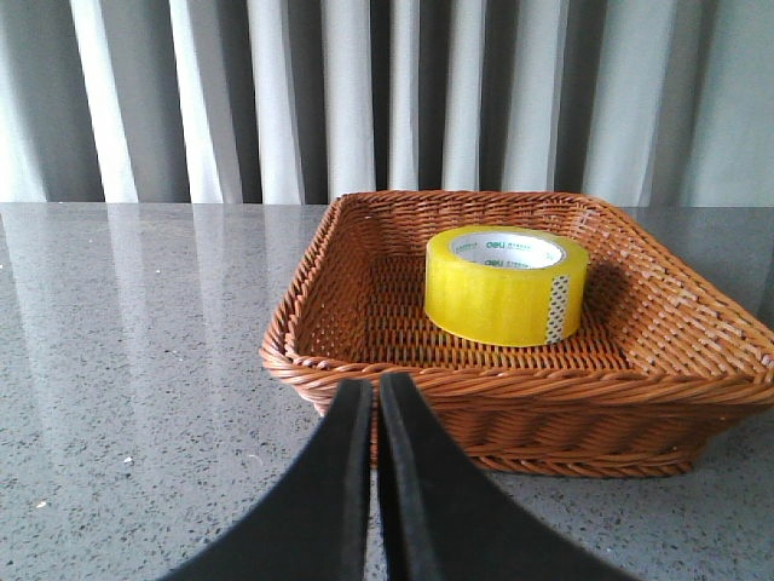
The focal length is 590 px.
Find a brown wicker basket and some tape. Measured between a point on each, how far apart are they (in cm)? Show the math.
Brown wicker basket: at (668, 362), depth: about 33.8 cm
Tape: at (503, 285), depth: about 37.2 cm
Gap in the image plane: about 9.6 cm
Depth gap = 37.2 - 33.8 = 3.4 cm
Distance = sqrt(gap in the image plane^2 + depth gap^2) = sqrt(9.6^2 + 3.4^2) = 10.2 cm
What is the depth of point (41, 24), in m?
0.74
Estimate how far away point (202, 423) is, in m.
0.33
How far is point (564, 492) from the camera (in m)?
0.28
